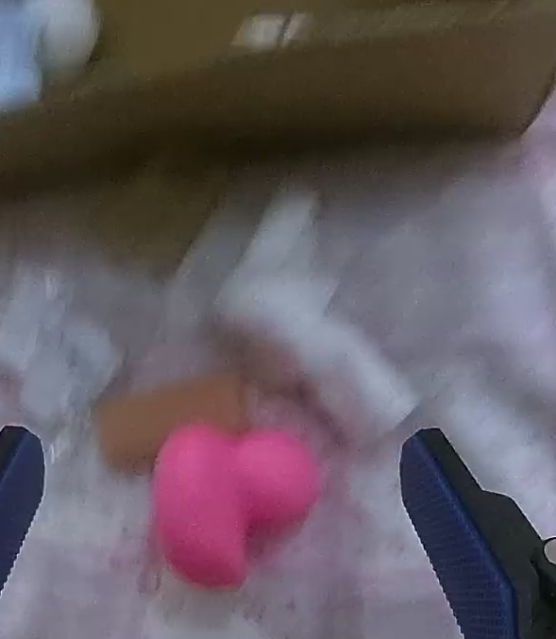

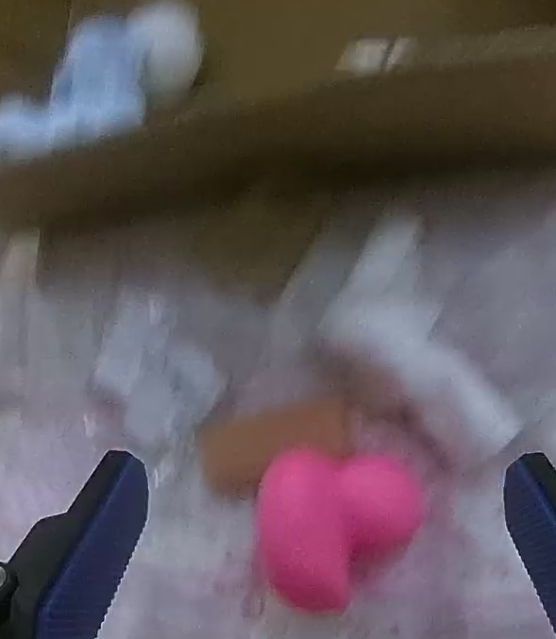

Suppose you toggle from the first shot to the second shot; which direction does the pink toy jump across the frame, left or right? right
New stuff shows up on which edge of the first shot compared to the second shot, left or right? right
